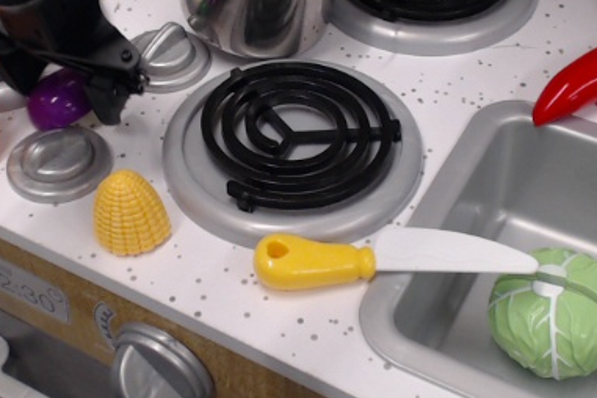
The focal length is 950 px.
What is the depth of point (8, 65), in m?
0.491
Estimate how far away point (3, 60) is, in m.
0.486
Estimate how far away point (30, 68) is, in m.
0.513
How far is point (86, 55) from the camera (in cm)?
45.0
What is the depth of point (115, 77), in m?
0.463
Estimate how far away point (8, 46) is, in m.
0.485
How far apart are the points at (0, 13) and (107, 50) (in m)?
0.051
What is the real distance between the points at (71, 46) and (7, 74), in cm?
6.2
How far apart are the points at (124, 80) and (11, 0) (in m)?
0.073
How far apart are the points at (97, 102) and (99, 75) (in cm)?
1.9
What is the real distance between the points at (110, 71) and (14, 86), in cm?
8.1
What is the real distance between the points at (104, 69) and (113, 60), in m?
0.014
